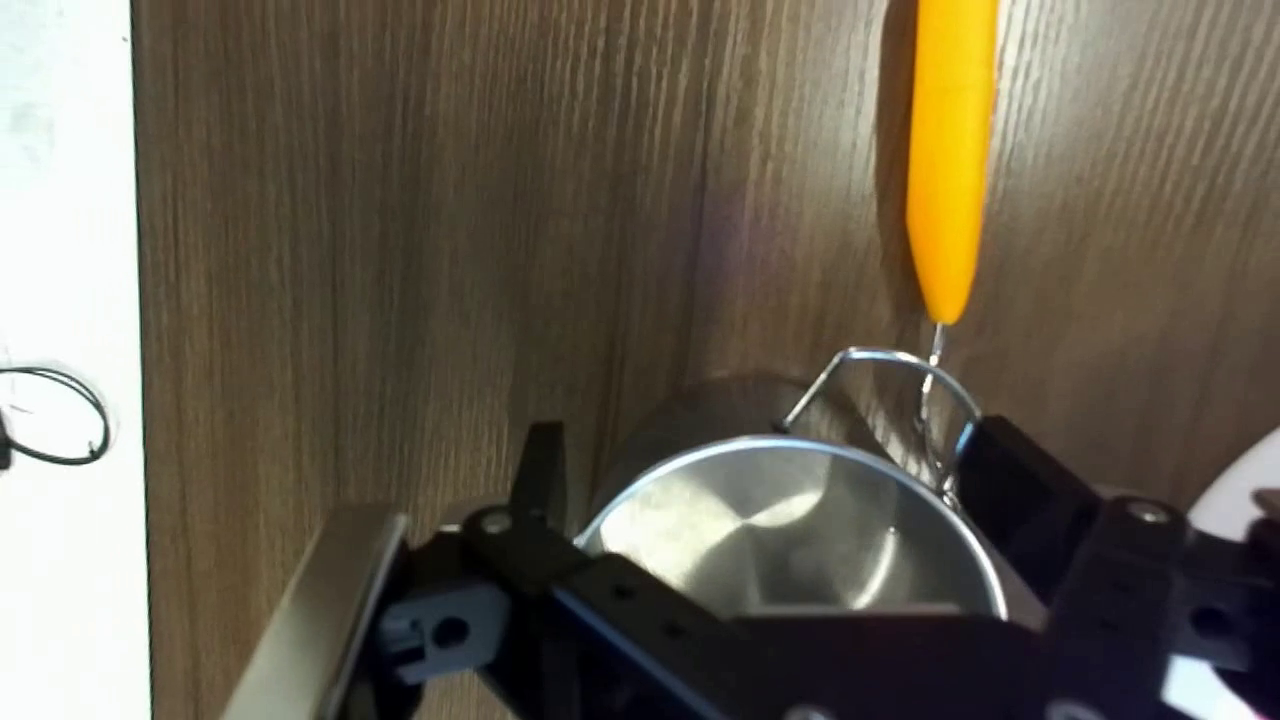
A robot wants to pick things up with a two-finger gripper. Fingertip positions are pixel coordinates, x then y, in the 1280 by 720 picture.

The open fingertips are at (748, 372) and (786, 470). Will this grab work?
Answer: No

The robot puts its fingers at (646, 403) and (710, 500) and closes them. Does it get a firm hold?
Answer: Yes

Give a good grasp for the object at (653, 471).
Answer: [[664, 408], [705, 491]]

